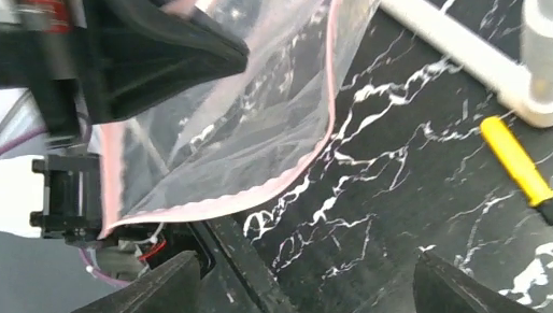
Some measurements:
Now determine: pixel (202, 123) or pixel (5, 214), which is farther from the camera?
pixel (5, 214)
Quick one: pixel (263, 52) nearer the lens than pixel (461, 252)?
yes
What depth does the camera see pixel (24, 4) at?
15.0 cm
